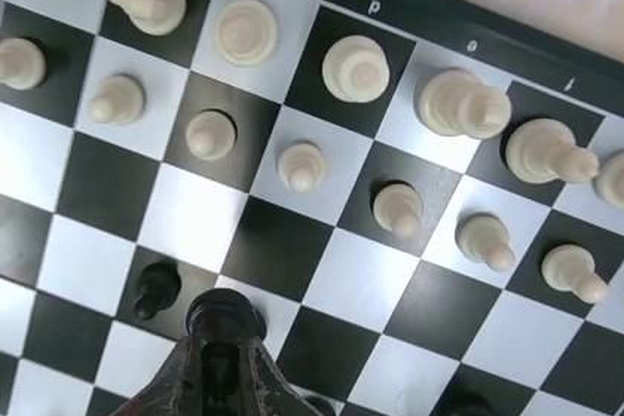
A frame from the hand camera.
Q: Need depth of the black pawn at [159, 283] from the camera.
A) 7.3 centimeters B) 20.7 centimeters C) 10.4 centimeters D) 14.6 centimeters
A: B) 20.7 centimeters
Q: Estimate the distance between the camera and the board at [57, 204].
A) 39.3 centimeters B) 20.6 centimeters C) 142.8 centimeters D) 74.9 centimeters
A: B) 20.6 centimeters
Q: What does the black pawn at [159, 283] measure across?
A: 1.5 centimeters.
